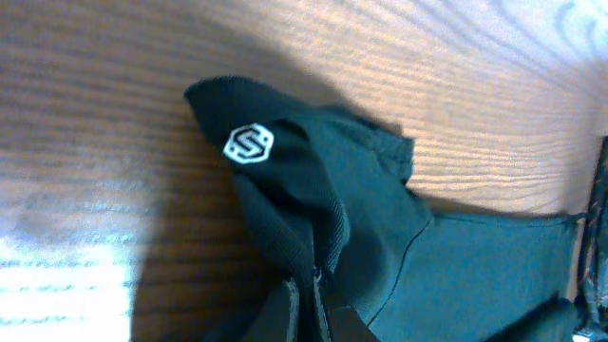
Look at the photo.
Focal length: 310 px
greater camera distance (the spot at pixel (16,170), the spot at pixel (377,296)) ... the spot at pixel (377,296)
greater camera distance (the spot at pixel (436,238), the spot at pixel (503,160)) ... the spot at pixel (503,160)
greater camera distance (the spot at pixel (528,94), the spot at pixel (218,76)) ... the spot at pixel (528,94)
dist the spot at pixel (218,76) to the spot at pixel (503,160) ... 0.284 meters
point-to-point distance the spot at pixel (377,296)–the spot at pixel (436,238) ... 0.078 meters
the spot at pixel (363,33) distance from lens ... 0.192 meters
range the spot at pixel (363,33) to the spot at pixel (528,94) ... 0.230 meters
